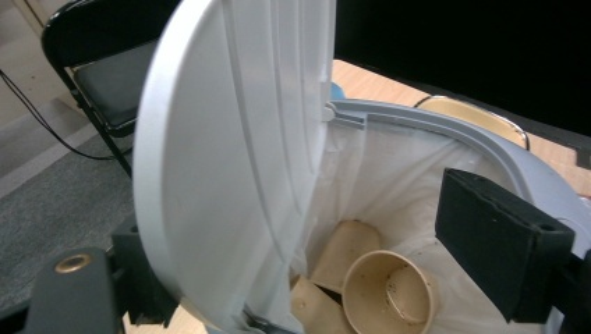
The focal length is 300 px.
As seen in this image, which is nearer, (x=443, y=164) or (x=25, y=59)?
(x=443, y=164)

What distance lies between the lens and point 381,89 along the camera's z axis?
0.648 meters

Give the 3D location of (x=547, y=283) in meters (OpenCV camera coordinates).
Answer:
(0.054, 0.025, 0.065)

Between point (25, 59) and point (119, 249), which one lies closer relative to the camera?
point (119, 249)

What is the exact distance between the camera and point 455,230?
0.087 m

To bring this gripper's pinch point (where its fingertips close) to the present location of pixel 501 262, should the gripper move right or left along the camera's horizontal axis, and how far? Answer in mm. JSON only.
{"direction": "right", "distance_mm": 39}

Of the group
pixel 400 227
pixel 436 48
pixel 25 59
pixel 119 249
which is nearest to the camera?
pixel 119 249

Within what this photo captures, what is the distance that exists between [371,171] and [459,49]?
1421mm

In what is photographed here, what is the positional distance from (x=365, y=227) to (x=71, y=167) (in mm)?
1421

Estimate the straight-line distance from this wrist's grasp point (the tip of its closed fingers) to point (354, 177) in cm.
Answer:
17.7

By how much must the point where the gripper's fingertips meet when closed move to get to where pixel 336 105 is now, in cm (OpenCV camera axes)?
(2.1, -5.4, 11.1)

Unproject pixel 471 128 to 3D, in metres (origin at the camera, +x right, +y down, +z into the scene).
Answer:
(0.121, -0.027, 0.207)

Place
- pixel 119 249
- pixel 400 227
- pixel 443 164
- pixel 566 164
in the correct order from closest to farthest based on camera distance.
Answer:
pixel 119 249 < pixel 443 164 < pixel 400 227 < pixel 566 164

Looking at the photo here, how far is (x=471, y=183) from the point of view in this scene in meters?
0.084

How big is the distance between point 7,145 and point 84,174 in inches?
17.16

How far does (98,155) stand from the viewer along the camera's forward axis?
4.404 ft

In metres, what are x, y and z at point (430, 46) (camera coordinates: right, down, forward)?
(0.645, -0.581, 1.447)

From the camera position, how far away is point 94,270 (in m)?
0.058

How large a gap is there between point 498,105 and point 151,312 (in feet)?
5.841

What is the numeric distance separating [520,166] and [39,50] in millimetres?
1510

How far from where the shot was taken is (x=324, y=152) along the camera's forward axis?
24.7 centimetres

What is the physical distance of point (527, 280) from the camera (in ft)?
0.214

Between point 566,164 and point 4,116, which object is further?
point 4,116

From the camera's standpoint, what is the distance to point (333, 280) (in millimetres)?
317

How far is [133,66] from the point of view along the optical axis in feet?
3.541

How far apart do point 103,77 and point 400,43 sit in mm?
1313

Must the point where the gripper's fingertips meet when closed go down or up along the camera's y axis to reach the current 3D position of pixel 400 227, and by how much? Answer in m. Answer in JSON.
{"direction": "down", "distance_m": 0.057}
